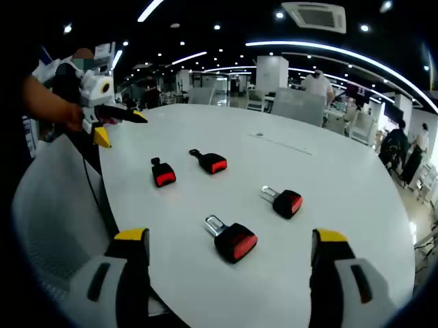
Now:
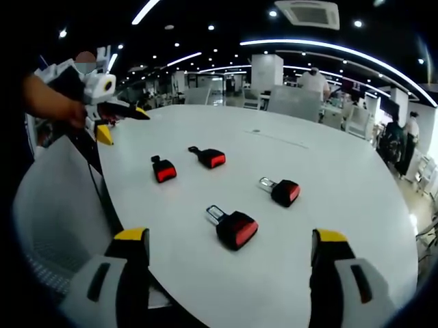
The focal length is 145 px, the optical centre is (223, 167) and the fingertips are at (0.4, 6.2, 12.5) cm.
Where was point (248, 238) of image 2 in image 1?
[247, 251]
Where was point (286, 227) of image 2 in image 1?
[286, 239]
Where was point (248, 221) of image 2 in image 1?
[248, 234]
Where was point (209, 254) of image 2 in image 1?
[206, 265]
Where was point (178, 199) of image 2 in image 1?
[177, 206]
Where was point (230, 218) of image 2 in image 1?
[230, 230]
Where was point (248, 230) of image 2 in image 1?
[247, 244]
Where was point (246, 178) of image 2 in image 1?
[247, 185]
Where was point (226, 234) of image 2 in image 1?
[224, 247]
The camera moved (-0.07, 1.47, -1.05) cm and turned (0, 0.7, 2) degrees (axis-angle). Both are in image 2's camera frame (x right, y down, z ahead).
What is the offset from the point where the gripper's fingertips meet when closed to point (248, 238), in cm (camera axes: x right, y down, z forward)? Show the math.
In image 1: (247, 251)
Lens distortion: too large to triangulate
Depth ≈ 18.5 cm
Right of the camera ≈ 3.5 cm
Down from the camera ≈ 10.0 cm
From the fingertips = (right, down, depth) - fingertips = (3.5, 10.0, 18.5) - (0.4, 6.2, 12.5) = (3.1, 3.8, 6.0) cm
If I closed now, would that point be between the fingertips? no
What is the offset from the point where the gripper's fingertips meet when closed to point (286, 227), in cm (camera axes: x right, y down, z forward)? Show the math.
In image 1: (286, 239)
Lens distortion: too large to triangulate
Depth ≈ 21.0 cm
Right of the camera ≈ 10.4 cm
Down from the camera ≈ 9.9 cm
From the fingertips = (right, down, depth) - fingertips = (10.4, 9.9, 21.0) - (0.4, 6.2, 12.5) = (10.0, 3.7, 8.5) cm
If I closed now, would that point be between the fingertips? no
